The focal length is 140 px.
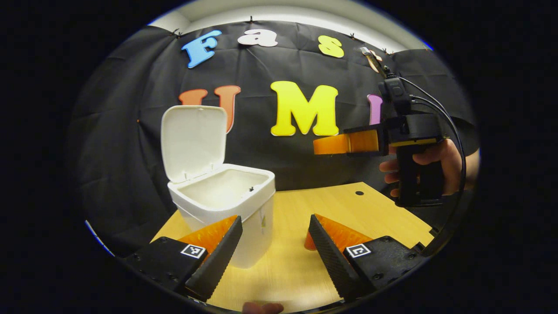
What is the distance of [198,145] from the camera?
1.013ft

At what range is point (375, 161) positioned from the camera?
2.478ft

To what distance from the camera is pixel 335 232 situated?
10.0cm

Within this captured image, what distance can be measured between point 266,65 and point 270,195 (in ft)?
2.149

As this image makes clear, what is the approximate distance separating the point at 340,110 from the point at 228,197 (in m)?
0.674

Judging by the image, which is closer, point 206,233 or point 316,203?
point 206,233

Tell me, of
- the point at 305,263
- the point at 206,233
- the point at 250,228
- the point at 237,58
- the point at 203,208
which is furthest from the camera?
the point at 237,58

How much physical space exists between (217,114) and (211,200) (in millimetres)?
276

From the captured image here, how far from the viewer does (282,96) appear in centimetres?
57.0

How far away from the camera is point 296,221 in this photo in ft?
1.633

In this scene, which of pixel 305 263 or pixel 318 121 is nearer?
pixel 305 263

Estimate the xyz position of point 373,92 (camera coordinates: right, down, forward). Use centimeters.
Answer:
(57.3, -47.1, 60.3)

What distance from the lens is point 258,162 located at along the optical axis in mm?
648

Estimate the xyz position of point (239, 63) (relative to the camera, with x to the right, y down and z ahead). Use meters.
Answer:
(-0.197, -0.553, 0.509)

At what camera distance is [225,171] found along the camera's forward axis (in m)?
0.389

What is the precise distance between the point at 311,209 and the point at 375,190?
1.572ft

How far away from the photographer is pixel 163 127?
19.9 cm

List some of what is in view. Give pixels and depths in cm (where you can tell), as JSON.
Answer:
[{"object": "worktop", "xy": [296, 262], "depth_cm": 30.9}, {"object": "bin", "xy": [226, 205]}]
